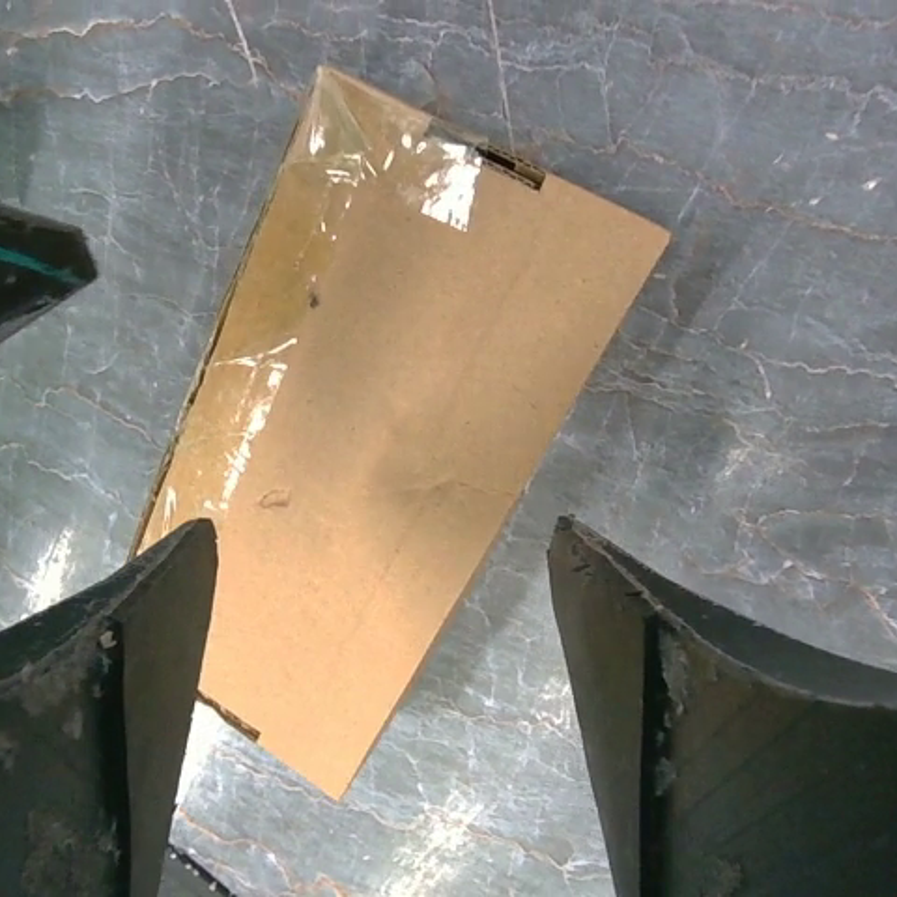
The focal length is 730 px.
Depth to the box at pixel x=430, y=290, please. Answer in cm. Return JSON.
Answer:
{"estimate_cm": 17.4}
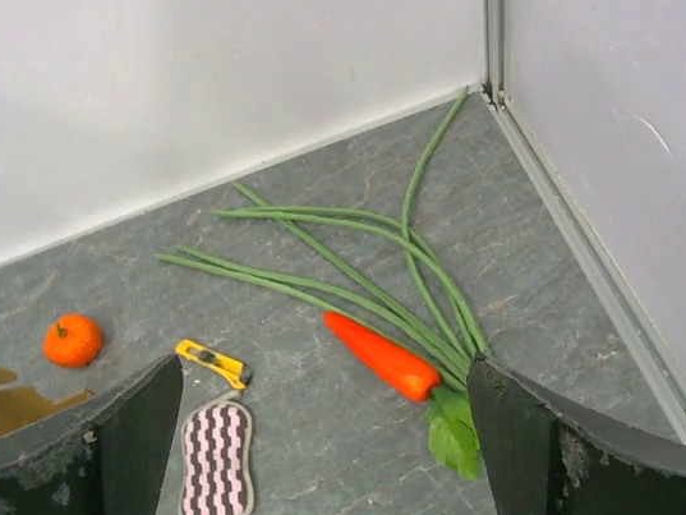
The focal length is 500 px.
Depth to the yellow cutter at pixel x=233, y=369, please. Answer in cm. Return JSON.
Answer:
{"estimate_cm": 64.2}
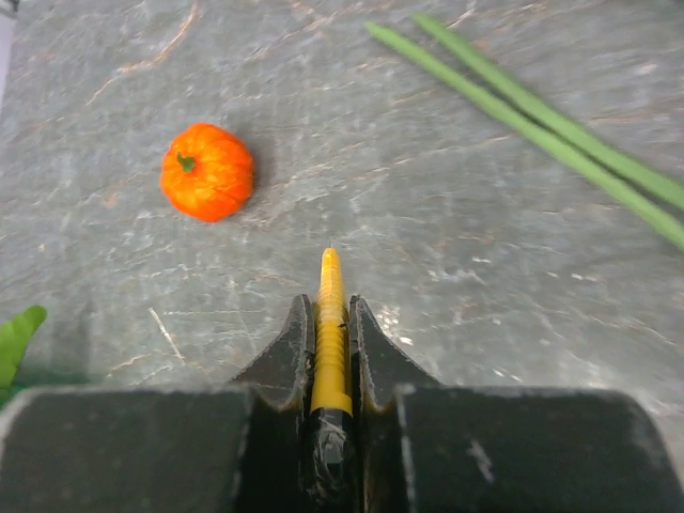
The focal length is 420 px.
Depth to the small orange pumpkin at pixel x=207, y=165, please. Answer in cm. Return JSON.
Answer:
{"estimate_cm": 32.3}
